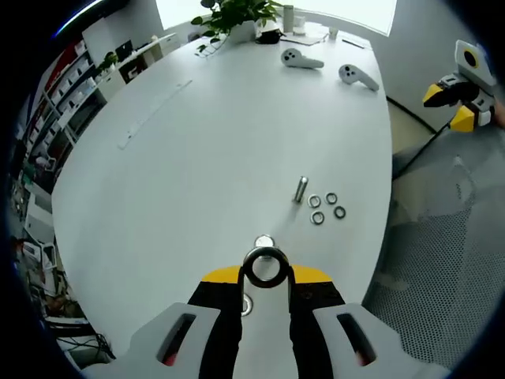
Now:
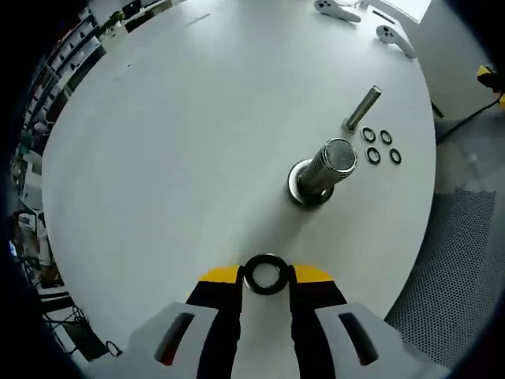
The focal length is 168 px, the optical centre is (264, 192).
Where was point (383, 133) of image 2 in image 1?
[328, 195]
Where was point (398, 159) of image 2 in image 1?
[342, 214]
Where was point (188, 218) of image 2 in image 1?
[195, 272]
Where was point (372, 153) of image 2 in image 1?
[316, 216]
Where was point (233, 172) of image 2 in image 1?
[219, 243]
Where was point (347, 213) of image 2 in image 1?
[295, 263]
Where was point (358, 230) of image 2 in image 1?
hidden
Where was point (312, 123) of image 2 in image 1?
[269, 203]
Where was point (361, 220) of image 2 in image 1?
[307, 266]
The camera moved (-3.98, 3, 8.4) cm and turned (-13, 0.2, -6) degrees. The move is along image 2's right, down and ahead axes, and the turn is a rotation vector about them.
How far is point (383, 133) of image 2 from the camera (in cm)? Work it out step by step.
Match in image 1: (328, 195)
Lens distortion: too large to triangulate
Depth by eye ≈ 14.8 cm
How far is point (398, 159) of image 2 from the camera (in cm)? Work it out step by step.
Match in image 1: (342, 214)
Lens distortion: too large to triangulate
Depth by eye ≈ 14.2 cm
